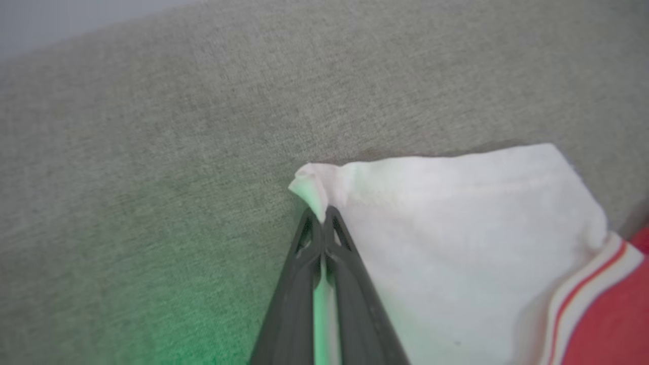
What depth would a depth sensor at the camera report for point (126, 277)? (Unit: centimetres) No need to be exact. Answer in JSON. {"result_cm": 11}
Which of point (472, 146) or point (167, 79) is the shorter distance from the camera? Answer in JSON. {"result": "point (167, 79)"}
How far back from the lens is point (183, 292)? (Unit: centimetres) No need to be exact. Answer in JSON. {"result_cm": 11}
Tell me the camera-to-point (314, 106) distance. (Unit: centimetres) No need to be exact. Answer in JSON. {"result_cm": 14}
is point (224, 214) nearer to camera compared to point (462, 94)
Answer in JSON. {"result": true}
